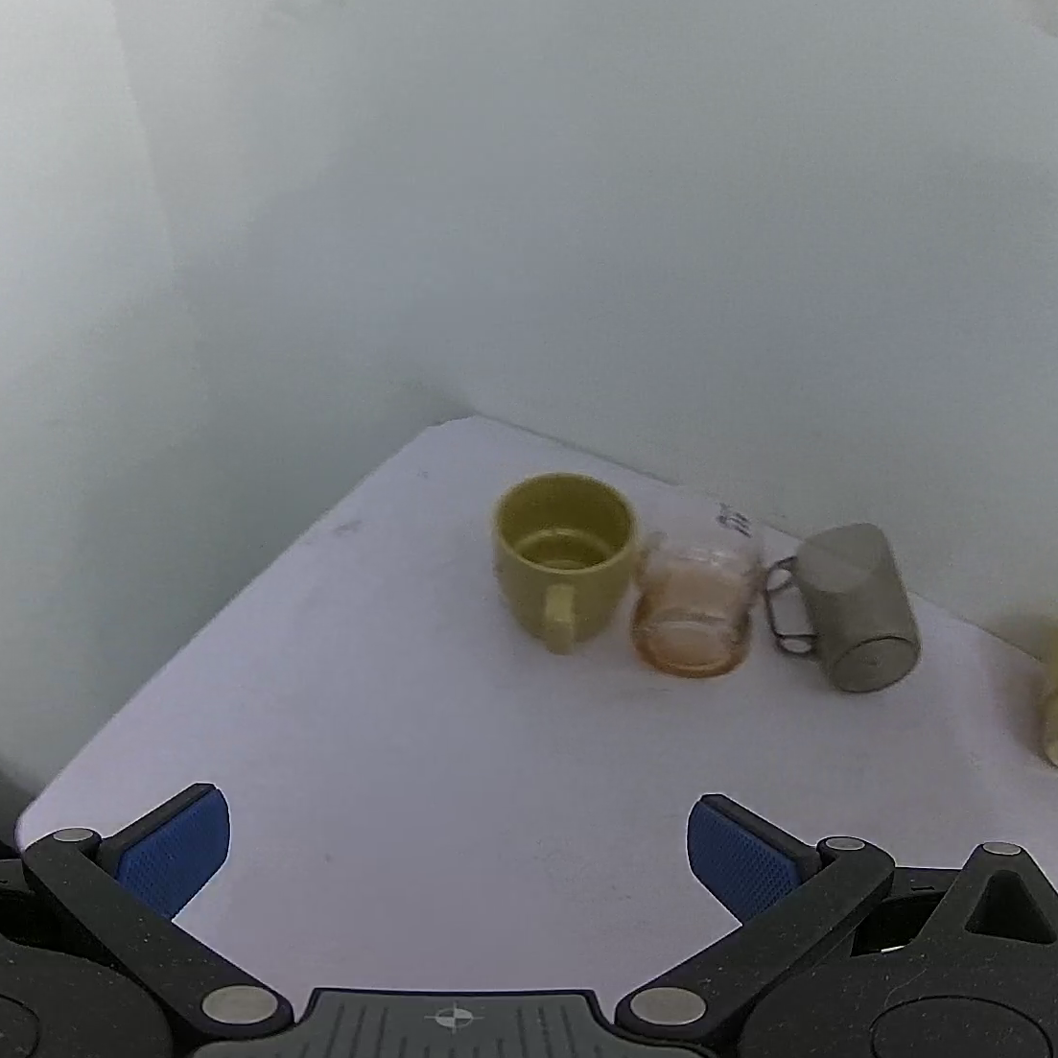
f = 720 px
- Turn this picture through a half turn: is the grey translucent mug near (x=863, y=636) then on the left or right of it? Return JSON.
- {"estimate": "left"}
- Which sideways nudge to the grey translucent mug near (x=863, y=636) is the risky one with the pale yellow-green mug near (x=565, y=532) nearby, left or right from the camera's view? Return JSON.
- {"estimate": "left"}
